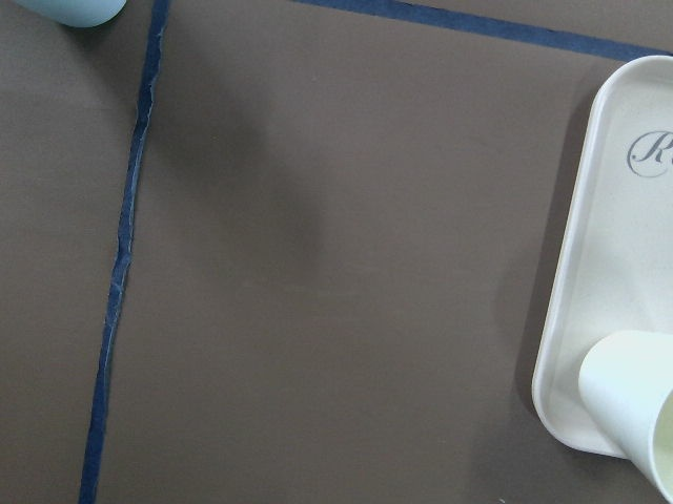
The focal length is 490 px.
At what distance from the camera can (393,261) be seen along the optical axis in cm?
27.5

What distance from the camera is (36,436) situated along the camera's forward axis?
0.281 metres

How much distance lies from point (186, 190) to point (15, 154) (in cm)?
9.8

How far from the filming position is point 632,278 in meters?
0.273

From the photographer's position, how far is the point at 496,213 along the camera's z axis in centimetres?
27.3

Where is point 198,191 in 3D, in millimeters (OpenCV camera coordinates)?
(-77, -35, 273)

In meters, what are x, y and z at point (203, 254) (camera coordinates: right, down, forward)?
(-0.075, 0.000, 0.275)

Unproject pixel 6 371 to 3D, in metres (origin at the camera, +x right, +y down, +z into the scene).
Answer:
(-0.189, 0.067, 0.279)

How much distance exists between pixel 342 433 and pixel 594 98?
0.231m

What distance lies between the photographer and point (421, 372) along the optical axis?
27.8 centimetres

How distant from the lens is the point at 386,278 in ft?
0.903

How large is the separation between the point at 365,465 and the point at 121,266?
179 mm

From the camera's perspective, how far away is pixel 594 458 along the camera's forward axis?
0.280m

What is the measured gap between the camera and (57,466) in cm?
28.2

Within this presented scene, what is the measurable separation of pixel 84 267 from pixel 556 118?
0.906ft

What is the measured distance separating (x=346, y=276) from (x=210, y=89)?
0.128 metres

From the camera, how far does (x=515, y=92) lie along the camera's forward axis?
0.269 meters

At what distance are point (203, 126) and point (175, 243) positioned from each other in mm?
67
